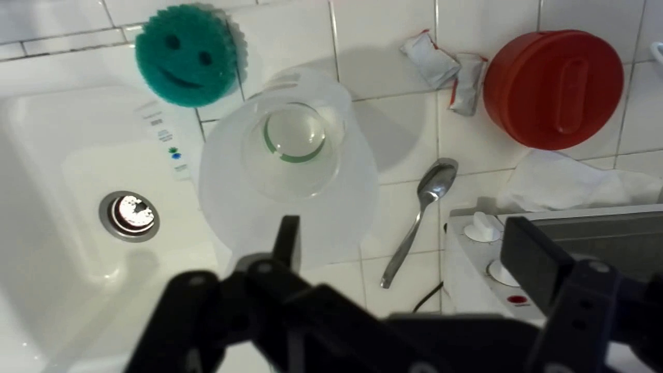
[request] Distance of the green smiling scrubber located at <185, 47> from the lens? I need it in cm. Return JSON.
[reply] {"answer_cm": 37.6}
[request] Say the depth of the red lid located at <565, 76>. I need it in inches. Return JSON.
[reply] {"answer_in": 14.5}
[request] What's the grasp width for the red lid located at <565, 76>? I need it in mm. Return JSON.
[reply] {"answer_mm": 118}
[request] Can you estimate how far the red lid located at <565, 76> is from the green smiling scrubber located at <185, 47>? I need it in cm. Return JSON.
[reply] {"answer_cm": 37.2}
